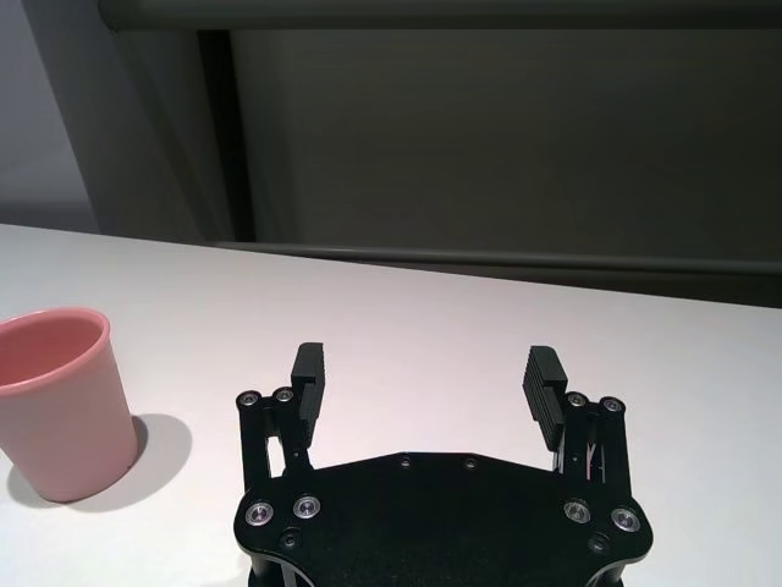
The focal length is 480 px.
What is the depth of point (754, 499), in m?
0.250
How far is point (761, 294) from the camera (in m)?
0.897
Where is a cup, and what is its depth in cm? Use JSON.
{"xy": [66, 424], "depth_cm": 22.3}
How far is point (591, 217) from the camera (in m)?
0.891
